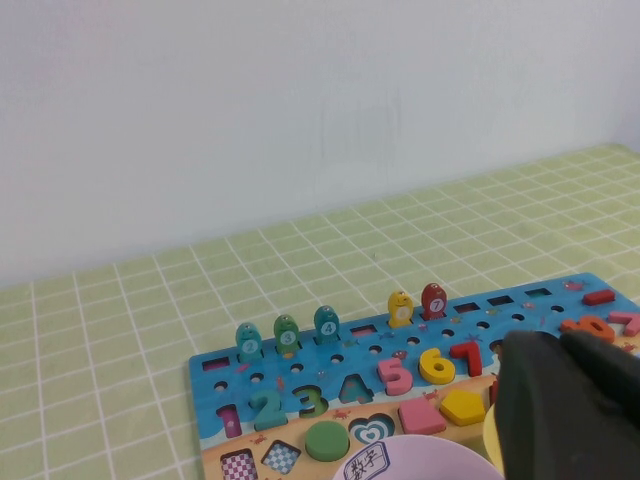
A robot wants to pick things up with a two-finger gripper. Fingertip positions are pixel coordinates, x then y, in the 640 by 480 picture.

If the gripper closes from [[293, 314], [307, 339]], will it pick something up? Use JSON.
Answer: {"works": false, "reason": "slips"}

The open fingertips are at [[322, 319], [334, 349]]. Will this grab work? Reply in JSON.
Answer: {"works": true}

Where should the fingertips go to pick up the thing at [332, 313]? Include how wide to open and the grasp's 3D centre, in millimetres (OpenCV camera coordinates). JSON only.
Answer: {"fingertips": [[310, 341], [344, 330]], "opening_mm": 37, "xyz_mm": [6, 86, 594]}

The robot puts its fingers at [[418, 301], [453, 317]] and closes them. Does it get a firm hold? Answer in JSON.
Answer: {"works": true}

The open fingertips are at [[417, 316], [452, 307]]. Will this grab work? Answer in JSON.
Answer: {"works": true}

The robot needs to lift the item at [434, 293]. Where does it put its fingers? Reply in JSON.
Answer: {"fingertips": [[415, 309], [451, 314]]}

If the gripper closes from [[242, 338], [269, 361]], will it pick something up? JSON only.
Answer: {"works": true}

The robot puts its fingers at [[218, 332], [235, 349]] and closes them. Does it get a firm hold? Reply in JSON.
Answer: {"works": false, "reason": "misses"}

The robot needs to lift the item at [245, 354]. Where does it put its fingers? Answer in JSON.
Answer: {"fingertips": [[232, 347], [250, 364]]}

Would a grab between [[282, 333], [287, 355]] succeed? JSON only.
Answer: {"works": true}

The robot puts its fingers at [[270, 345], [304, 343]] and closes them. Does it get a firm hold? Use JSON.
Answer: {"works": true}

